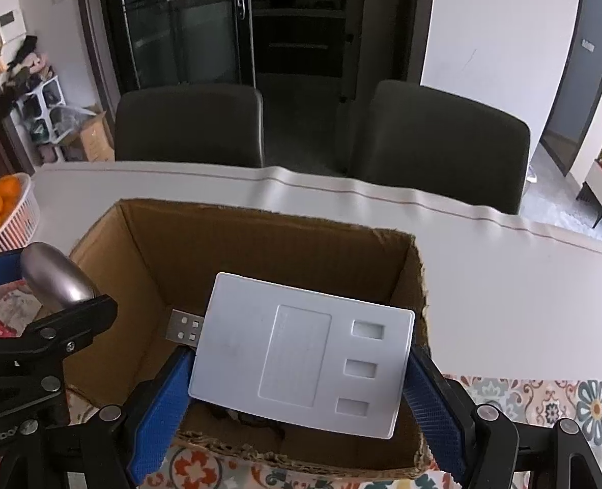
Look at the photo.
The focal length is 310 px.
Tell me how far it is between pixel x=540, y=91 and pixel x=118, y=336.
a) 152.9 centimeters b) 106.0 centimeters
a)
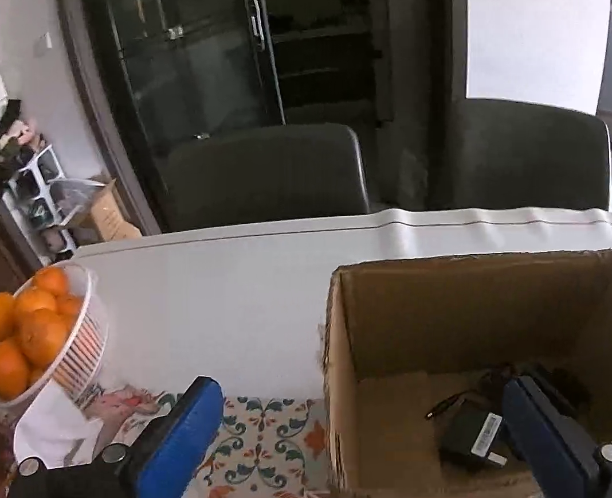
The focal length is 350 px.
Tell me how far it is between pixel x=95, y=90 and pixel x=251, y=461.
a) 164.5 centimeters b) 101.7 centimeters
a)
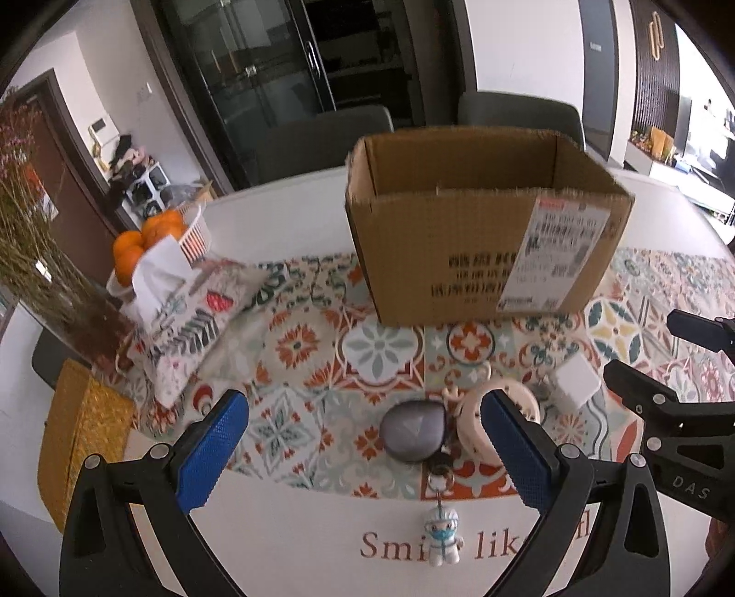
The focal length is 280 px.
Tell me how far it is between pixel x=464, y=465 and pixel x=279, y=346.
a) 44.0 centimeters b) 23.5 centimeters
b)
